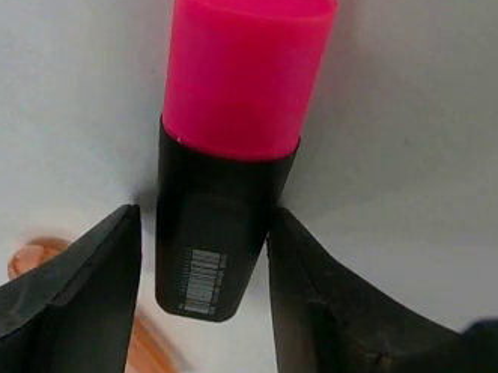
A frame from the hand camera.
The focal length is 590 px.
**Question:** fingers to the pink-capped black highlighter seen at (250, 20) how far
Round it.
**Answer:** about 7cm

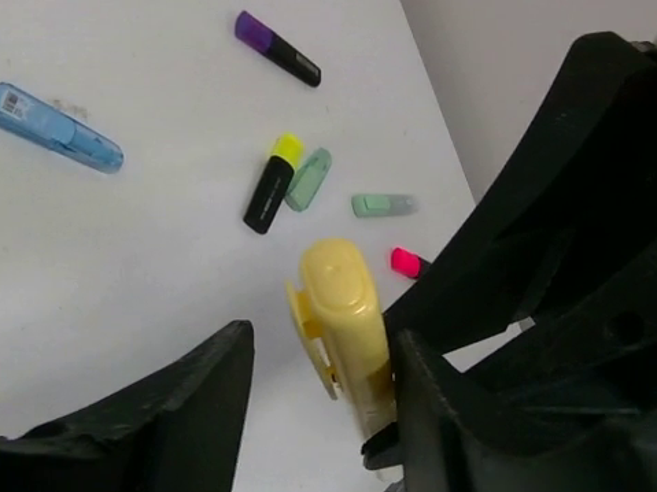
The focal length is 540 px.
**Question:** fingers to the purple marker how far
Round it.
**Answer:** about 43cm

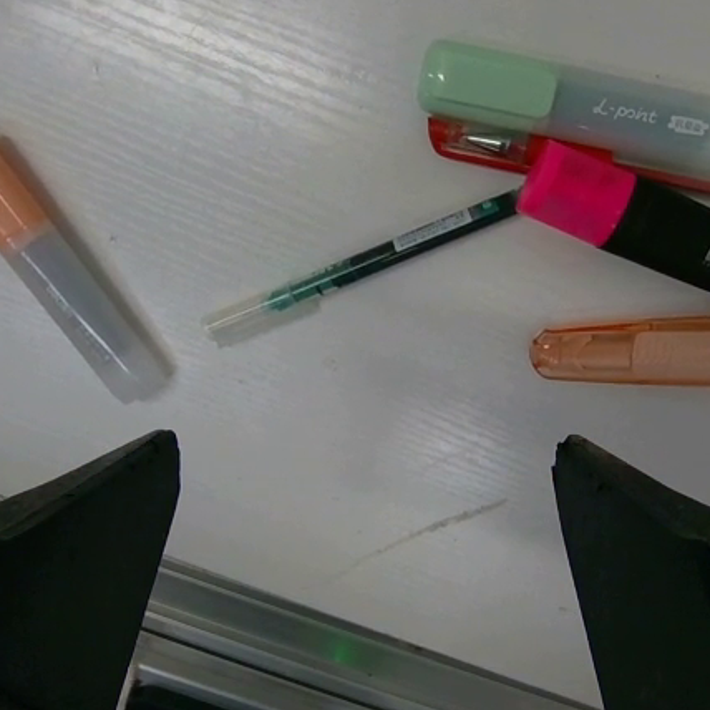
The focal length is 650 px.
**Question:** fingers to the thin teal pen how far
Round it.
**Answer:** about 12cm

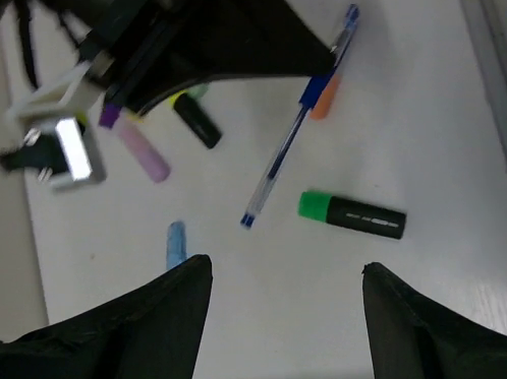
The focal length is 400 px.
**Question:** fingers to the thin blue pen seen at (314, 90) how far
Round it.
**Answer:** about 14cm

